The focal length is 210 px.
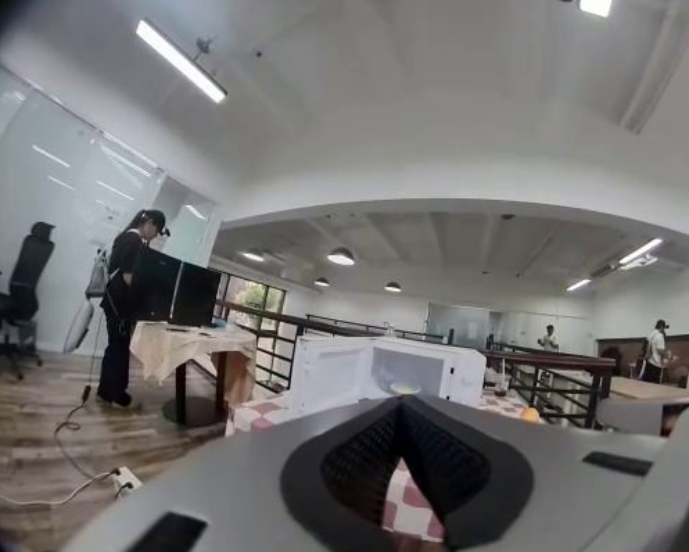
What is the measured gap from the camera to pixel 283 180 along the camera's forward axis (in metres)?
2.686

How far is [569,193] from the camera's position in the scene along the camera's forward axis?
0.993m

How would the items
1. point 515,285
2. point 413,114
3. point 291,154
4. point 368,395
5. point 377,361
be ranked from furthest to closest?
point 515,285 > point 291,154 > point 413,114 > point 377,361 > point 368,395

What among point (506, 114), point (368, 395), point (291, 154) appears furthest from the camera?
point (291, 154)

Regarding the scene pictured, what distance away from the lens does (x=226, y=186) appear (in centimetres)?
307.8

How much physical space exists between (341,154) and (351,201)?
746mm

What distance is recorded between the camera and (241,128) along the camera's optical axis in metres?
2.783

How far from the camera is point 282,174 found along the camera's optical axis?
2.756 meters

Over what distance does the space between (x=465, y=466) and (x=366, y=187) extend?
2117mm

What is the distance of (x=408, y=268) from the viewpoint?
16.700 ft

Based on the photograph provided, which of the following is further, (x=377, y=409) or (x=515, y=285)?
(x=515, y=285)

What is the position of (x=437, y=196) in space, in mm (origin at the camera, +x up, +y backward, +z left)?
(674, -1557, -735)

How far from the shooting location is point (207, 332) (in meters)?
1.406

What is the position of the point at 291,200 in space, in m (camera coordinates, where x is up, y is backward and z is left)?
(0.891, -2.469, 0.638)

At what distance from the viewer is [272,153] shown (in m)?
3.067

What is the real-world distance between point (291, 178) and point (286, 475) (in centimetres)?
294.9

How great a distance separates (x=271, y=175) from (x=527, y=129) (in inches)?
122.96

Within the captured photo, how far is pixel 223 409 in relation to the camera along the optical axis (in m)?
1.670

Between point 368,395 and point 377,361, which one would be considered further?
point 377,361

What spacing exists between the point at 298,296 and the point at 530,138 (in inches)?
218.42

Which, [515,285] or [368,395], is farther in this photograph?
[515,285]

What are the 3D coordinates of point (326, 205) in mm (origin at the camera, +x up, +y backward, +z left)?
(724, -2163, 199)

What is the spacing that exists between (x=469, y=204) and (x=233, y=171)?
11.087 feet
